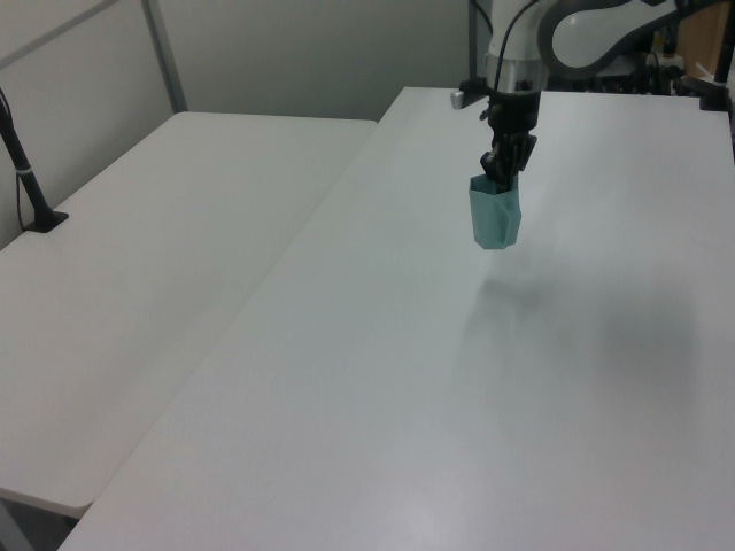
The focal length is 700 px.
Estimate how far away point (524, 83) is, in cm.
99.2
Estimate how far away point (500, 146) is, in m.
1.05
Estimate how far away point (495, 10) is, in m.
0.96
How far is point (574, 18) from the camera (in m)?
0.85
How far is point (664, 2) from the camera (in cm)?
81.9
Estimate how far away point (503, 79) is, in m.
1.00
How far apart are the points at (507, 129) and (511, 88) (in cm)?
6.3
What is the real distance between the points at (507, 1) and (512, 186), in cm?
29.3
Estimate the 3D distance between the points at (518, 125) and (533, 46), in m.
0.12
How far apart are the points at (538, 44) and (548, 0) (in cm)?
8.7
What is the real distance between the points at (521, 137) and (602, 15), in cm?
26.4
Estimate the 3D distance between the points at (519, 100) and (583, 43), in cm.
17.9
